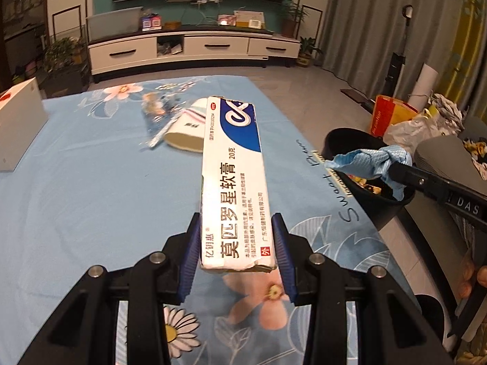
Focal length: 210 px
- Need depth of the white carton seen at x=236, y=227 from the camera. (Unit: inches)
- About 4.4 inches.
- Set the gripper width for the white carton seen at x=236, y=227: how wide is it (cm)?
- About 3.9 centimeters.
